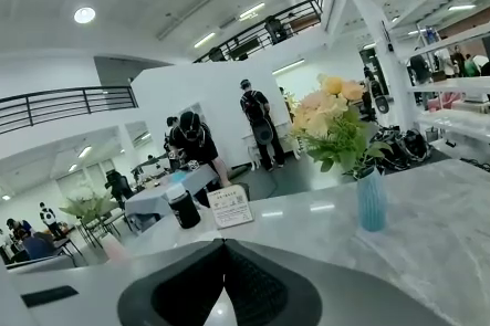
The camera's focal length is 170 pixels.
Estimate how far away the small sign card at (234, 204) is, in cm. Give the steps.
True size ≈ 10.9 cm
Endpoints: (213, 211), (247, 201)
Size in pixels = sqrt((247 - 213)^2 + (211 - 201)^2) = 35 px
Depth = focal length * true size / size in pixels = 170 * 10.9 / 35 = 52.9 cm
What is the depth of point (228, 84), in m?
3.366
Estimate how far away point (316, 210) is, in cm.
39.4
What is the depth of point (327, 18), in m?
2.779
